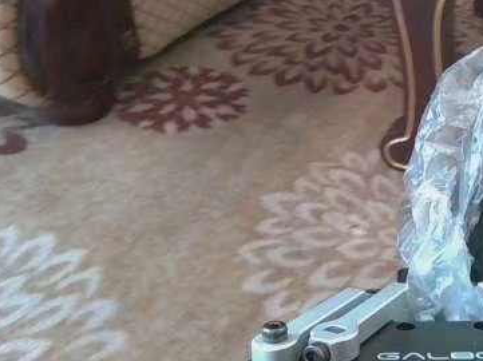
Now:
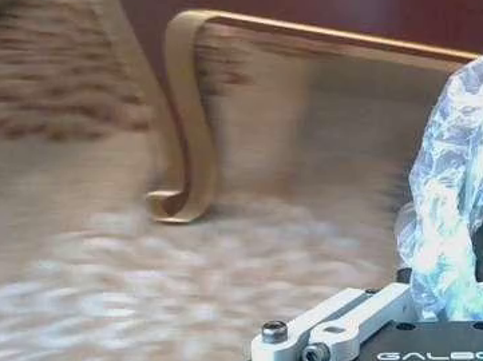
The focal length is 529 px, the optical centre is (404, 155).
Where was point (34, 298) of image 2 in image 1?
[294, 207]
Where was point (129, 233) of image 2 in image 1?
[363, 169]
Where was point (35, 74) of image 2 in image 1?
[297, 37]
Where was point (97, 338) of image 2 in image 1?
[337, 247]
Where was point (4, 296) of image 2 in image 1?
[274, 201]
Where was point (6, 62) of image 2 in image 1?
[277, 27]
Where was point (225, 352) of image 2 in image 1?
hidden
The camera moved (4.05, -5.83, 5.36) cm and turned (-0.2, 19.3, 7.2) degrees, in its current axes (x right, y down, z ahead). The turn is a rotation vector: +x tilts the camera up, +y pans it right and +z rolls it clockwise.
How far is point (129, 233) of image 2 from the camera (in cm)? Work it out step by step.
In image 1: (363, 169)
Lens distortion: small
Corrected for the turn = (363, 169) rotated by (0.2, -19.3, -7.2) degrees = (174, 186)
Parallax in y = 186 − 233 = -47 px
Pixels from centre = 186 − 155 = 31 px
Depth = (focal length × move down − pixels from centre × move ahead) ÷ parallax = (529 × (-5.83) − 31 × 5.36) ÷ (-47) = (-3084.07 − 166.16) ÷ (-47) = -3250.23 ÷ (-47) = 69.2 cm
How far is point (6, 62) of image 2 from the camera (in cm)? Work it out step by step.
In image 1: (277, 27)
Lens distortion: too large to triangulate
Depth by eye ≈ 95.8 cm
